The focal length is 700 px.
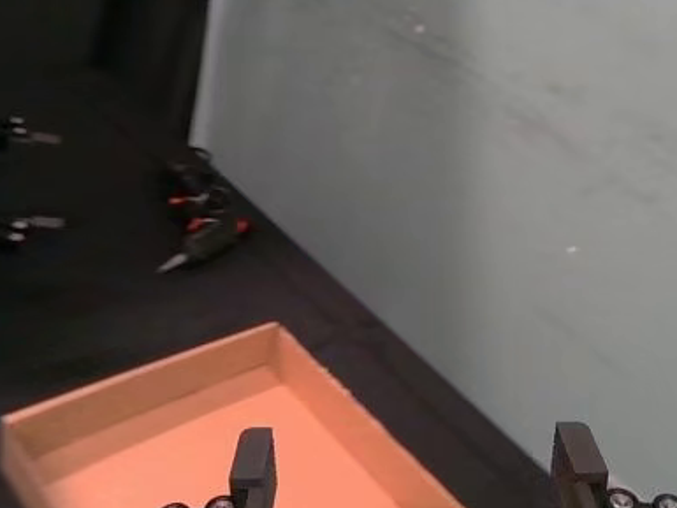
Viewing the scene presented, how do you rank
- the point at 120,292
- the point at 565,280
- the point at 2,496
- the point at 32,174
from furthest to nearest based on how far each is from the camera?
the point at 565,280 > the point at 32,174 > the point at 120,292 > the point at 2,496

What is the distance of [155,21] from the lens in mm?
1079

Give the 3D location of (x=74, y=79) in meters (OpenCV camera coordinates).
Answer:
(-0.333, -0.220, 0.870)

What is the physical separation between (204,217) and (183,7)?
0.589m

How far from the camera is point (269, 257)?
67.6 centimetres

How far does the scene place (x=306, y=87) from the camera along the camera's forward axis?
1067 mm

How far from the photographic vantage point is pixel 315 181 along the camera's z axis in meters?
1.092

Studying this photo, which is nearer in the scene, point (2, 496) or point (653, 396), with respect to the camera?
point (2, 496)

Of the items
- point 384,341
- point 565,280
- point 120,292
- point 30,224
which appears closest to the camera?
point 30,224

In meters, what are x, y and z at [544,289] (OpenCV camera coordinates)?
(0.244, 0.041, 0.818)

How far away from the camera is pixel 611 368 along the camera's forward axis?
2.540ft

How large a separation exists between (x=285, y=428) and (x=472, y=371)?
1.567 ft

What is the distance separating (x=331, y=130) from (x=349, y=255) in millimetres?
192

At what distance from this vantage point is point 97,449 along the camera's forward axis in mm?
445

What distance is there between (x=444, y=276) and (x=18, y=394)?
0.588 meters

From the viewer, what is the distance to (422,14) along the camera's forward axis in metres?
0.873

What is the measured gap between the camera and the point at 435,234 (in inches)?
36.58

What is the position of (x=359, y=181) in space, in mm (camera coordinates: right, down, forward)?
(32, -107, 1019)

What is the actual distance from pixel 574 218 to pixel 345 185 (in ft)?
1.242

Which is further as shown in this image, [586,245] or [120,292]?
[586,245]

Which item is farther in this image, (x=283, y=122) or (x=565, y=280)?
(x=283, y=122)

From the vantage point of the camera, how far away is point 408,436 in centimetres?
53.4

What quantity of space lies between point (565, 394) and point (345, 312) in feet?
1.133
